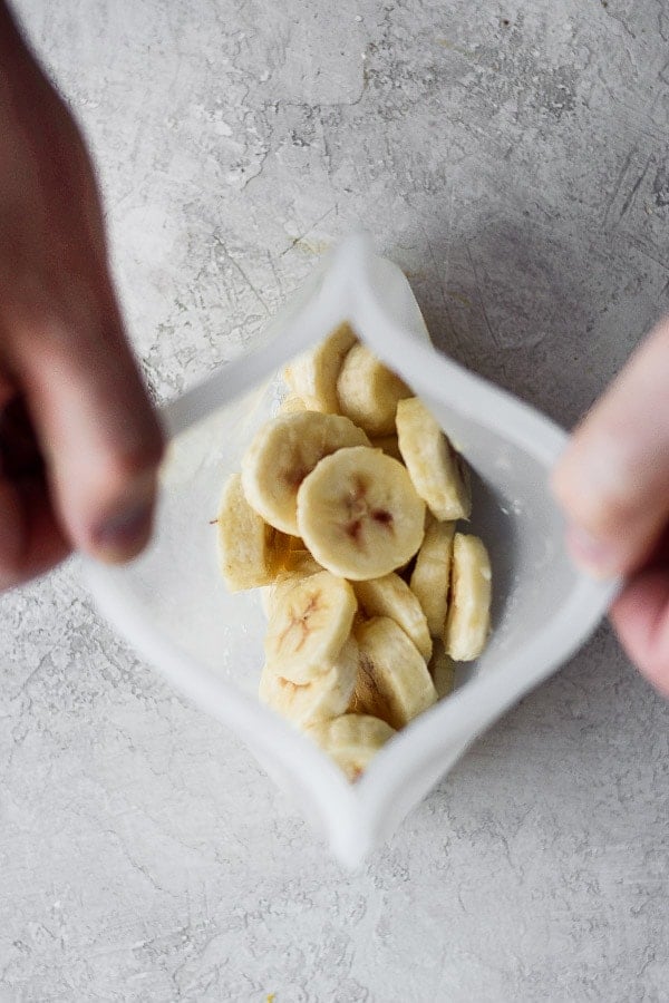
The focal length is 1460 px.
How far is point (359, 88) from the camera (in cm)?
39.1
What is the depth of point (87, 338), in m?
0.282
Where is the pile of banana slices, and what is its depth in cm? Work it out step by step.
Pixel: (355, 552)
Edge pixels: (338, 328), (361, 772)
Size in the image = sqrt((361 - 338)^2 + (772 - 328)^2) = 445 px
Physical size ≈ 10.8 cm
Depth = focal length * physical size / size in the image = 1460 * 10.8 / 445 = 35.4 cm
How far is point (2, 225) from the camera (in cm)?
28.7
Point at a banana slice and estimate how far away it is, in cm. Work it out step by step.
Pixel: (468, 600)
Edge pixels: (465, 661), (472, 536)
Size in the image = sqrt((472 - 465)^2 + (661 - 536)^2) = 125 px
Physical size ≈ 3.0 cm
Depth = focal length * physical size / size in the image = 1460 * 3.0 / 125 = 35.0 cm
